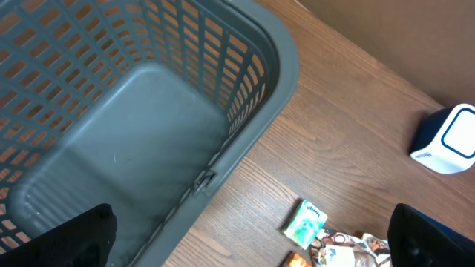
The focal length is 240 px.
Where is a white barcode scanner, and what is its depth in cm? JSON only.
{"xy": [442, 149], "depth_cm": 46.6}
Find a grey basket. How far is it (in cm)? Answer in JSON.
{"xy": [149, 82], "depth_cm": 48.7}
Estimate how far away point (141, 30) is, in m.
0.40
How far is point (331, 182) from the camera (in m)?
0.49
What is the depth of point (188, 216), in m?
0.18
